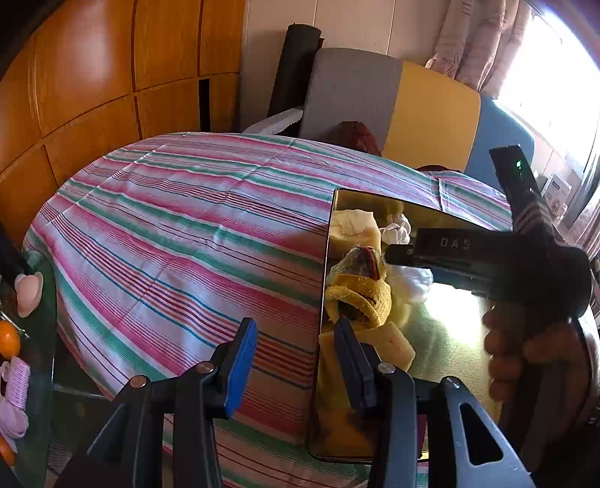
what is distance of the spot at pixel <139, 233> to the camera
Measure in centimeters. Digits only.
25.8
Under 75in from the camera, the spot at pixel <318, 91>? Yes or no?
Yes.
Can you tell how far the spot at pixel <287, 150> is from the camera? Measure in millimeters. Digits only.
450
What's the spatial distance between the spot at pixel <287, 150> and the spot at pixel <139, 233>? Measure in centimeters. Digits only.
33.7
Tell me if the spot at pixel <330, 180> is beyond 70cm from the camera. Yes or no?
No.
